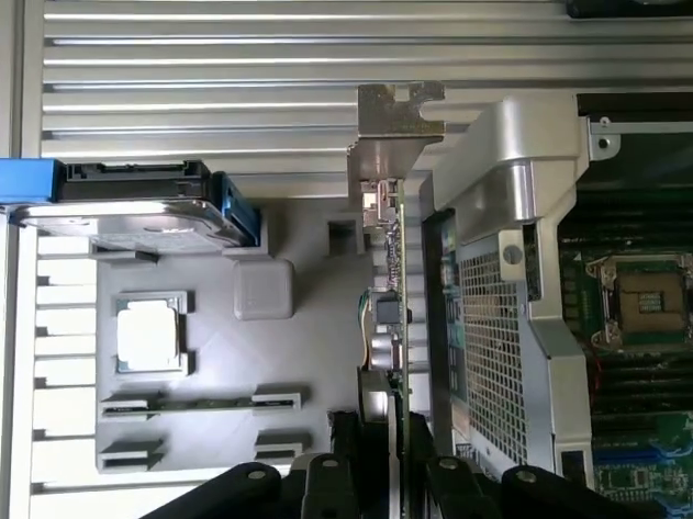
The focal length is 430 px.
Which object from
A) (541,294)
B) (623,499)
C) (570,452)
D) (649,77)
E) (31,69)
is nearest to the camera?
(570,452)

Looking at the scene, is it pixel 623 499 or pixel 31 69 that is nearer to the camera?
pixel 623 499

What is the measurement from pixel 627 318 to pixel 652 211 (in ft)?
0.30

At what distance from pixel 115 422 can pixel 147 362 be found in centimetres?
5.6

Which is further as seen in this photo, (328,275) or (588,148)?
(328,275)

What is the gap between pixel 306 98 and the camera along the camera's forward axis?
0.37 m

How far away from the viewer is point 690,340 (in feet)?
1.12

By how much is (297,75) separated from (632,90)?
0.975ft

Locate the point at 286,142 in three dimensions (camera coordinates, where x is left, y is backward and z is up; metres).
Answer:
(0.051, -0.365, 0.099)

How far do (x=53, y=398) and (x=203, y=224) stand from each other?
231 mm

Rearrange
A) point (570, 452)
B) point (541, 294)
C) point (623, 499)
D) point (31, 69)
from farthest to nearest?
point (31, 69) > point (623, 499) > point (541, 294) > point (570, 452)

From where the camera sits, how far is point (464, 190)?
0.827ft

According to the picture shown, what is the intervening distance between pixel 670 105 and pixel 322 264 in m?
0.24

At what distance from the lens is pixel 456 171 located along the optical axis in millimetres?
260

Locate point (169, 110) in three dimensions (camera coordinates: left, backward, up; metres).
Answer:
(0.149, -0.363, 0.126)

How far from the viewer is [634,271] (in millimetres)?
346

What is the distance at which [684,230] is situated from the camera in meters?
0.35

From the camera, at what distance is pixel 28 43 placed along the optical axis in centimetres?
36.5

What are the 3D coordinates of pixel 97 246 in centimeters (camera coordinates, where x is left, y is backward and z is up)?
(17.5, -30.1, 0.9)

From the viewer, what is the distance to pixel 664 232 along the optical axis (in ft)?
1.15

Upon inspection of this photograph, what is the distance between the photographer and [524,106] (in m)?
0.20
